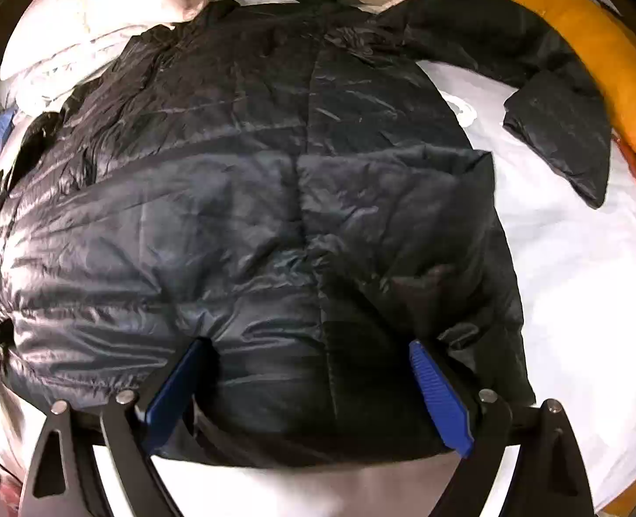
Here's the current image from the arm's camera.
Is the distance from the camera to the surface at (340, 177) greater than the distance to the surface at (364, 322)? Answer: Yes.
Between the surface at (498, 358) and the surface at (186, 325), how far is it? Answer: About 14.3 centimetres.
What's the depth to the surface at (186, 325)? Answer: About 11.1 centimetres.
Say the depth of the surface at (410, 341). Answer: About 10.6 centimetres.
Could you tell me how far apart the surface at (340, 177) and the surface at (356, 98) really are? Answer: About 7.9 centimetres.
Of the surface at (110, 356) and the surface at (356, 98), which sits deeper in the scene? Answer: The surface at (356, 98).
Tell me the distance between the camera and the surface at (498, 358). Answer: About 9.4 centimetres.
